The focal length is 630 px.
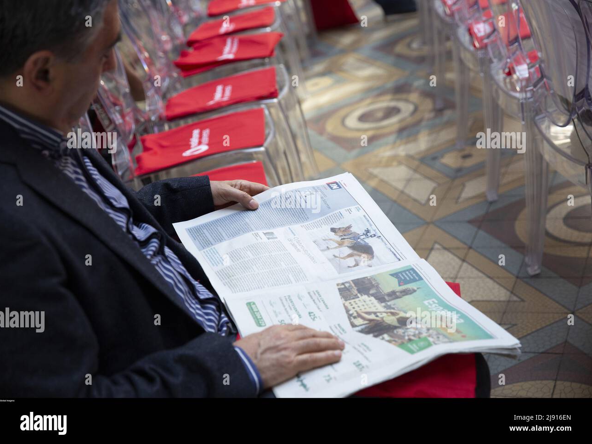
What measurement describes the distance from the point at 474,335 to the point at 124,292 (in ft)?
1.47

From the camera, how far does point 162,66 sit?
8.18 ft

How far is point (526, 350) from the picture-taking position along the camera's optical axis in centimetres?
158

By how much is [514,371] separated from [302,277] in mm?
836

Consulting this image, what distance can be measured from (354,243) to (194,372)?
0.35 metres

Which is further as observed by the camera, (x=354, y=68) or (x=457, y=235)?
(x=354, y=68)

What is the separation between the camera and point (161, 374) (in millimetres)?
753

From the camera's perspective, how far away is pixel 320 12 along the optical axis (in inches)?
176

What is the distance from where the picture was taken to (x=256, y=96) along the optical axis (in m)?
2.05

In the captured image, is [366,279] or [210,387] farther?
[366,279]

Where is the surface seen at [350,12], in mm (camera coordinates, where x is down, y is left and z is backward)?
(-1484, -383, -4449)

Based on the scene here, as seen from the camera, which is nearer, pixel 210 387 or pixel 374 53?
pixel 210 387

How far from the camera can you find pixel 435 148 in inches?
105

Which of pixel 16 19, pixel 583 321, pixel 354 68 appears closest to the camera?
pixel 16 19

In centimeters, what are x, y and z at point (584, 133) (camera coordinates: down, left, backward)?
(-20, -64, -140)

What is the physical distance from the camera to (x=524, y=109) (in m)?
1.72

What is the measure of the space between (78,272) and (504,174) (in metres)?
1.96

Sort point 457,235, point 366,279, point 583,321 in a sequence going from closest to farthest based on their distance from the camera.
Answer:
point 366,279, point 583,321, point 457,235

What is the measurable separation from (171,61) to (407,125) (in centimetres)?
110

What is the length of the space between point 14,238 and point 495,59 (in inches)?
67.9

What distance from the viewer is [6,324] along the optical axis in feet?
2.22

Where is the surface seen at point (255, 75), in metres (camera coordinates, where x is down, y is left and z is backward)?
(-0.51, 0.14, -2.22)

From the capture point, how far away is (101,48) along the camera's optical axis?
74cm
